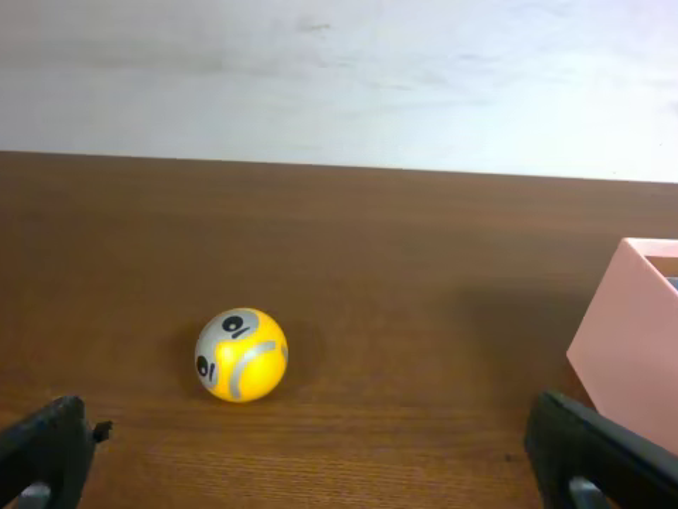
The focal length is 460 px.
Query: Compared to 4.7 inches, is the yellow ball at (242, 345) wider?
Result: no
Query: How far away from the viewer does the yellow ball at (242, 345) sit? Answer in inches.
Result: around 10.6 inches
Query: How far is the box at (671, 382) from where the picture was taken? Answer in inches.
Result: around 9.3 inches
